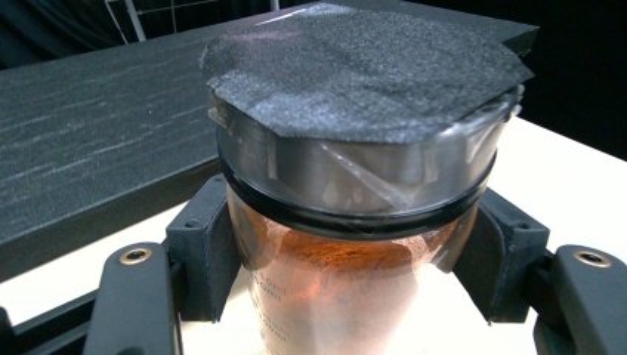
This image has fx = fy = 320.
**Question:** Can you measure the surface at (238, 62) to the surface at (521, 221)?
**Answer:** 2.8 in

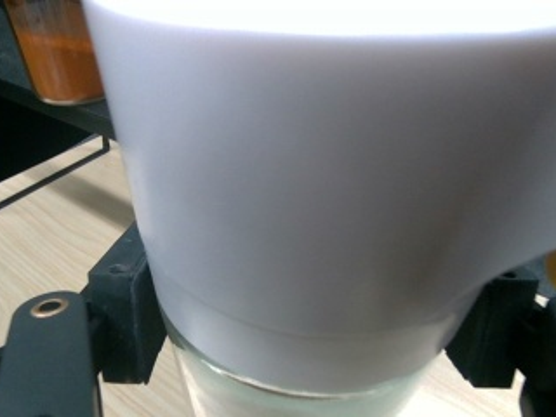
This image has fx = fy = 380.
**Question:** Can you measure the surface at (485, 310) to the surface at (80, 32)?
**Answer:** 9.6 in

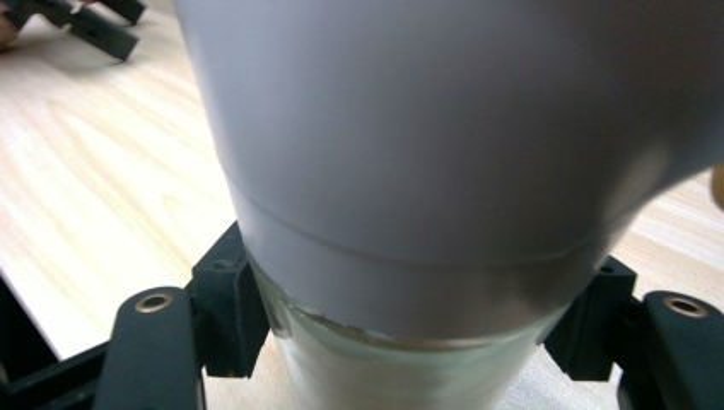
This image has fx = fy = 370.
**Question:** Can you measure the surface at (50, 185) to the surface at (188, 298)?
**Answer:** 7.0 in

